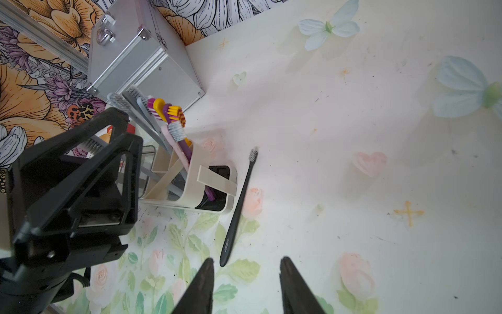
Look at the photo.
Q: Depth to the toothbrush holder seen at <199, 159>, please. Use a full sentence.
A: The camera is separated from the toothbrush holder seen at <199, 159> by 9.2 in.
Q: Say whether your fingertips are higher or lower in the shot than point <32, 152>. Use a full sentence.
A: In the shot, the fingertips appear lower than point <32, 152>.
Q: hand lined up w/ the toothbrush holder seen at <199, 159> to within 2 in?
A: no
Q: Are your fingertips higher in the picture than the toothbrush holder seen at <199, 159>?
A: No.
